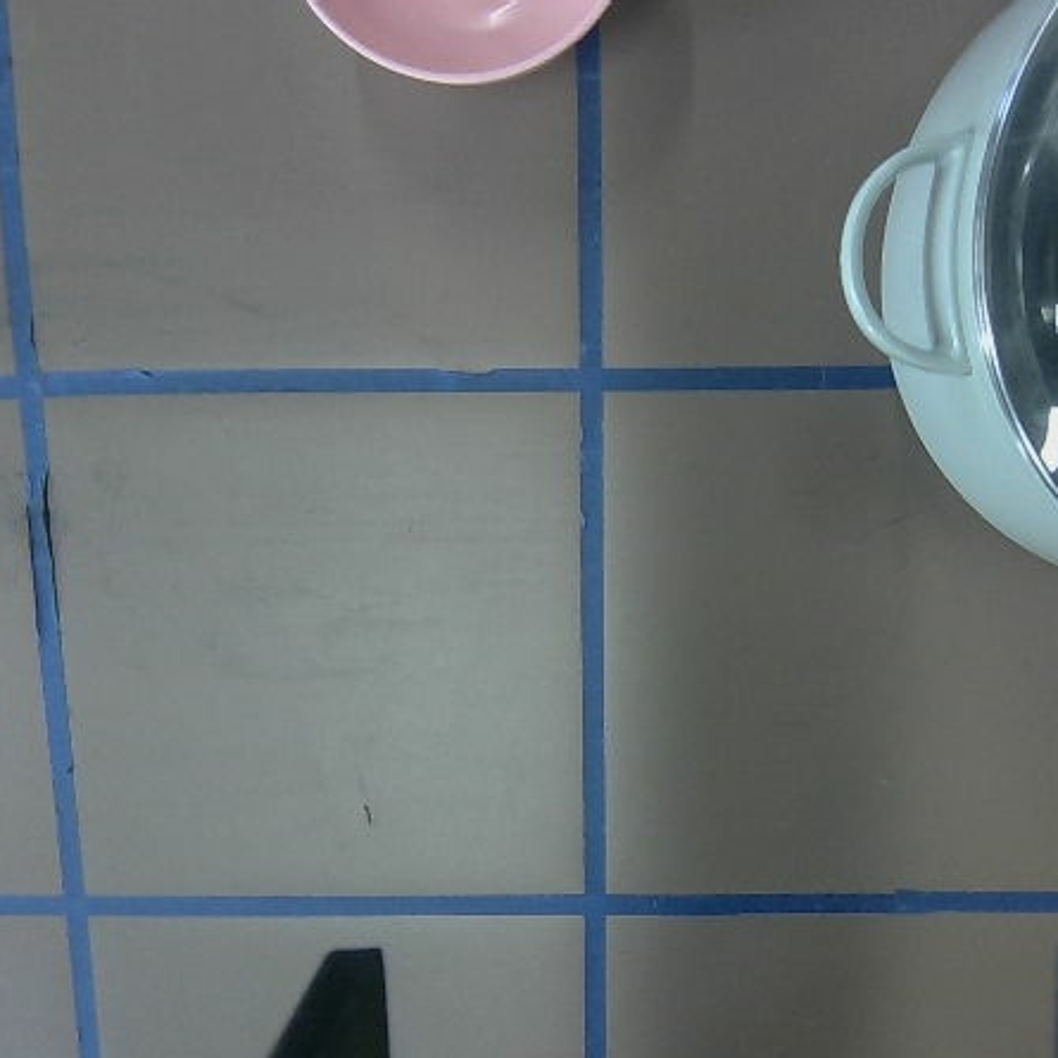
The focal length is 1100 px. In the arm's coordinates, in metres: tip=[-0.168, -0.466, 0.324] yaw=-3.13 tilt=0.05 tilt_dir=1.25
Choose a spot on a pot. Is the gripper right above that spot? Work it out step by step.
Pot: pixel (907, 224)
Where the gripper would land: (667, 592)
Offset right in the image: about 0.081 m
Offset up in the image: about 0.142 m
Image right, in the arm's axes = (cos(yaw), sin(yaw)) = (cos(-3.13), sin(-3.13)) = (-1.000, -0.012)
Image up, in the arm's axes = (-sin(yaw), cos(yaw)) = (0.012, -1.000)
Move = offset right * image right + offset up * image up = 0.081 * (-1.000, -0.012) + 0.142 * (0.012, -1.000) = (-0.079, -0.143) m
New position = tip + move = (-0.168, -0.466) + (-0.079, -0.143) = (-0.247, -0.609) m
Length of the move = sqrt((-0.079)^2 + (-0.143)^2) = 0.163 m
Lined up (within 0.02 m)? 0.163 >= 0.02, so no
